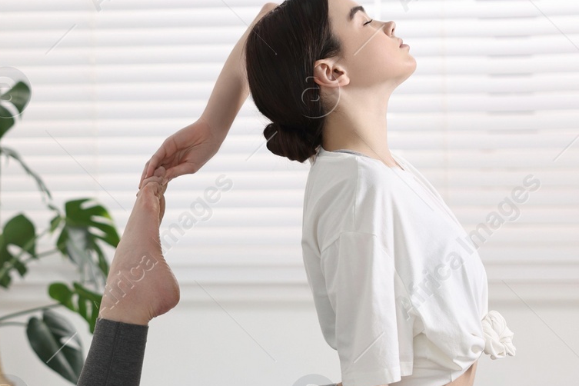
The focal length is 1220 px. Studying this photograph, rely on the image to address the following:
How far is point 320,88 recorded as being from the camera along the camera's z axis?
1625mm

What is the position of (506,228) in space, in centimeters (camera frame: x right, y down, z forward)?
(56, 9, 324)

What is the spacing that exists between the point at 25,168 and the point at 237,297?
0.75m

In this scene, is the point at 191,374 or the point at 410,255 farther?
the point at 191,374

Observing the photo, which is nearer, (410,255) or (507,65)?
(410,255)

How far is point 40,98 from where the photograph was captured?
3.35 metres

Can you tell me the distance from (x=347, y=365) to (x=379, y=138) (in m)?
0.33

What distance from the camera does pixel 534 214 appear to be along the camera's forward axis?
3.24m

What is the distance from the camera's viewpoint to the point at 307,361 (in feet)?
10.7

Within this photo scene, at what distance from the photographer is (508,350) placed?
1681 millimetres

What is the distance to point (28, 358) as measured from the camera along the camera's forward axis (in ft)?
10.9

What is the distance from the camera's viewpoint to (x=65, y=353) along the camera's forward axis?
2.87 meters

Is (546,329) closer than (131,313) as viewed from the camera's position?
No

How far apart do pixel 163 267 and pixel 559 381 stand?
6.00 ft

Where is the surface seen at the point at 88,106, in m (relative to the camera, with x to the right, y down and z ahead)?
(-0.56, -0.24, 3.36)

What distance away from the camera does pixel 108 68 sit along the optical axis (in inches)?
132

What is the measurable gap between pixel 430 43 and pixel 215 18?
582 millimetres

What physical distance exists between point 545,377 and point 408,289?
5.92 ft

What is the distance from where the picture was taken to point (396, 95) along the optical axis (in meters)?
3.29

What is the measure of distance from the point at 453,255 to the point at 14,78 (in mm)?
2008

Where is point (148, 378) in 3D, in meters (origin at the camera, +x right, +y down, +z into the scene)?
(-0.39, 0.51, 3.32)
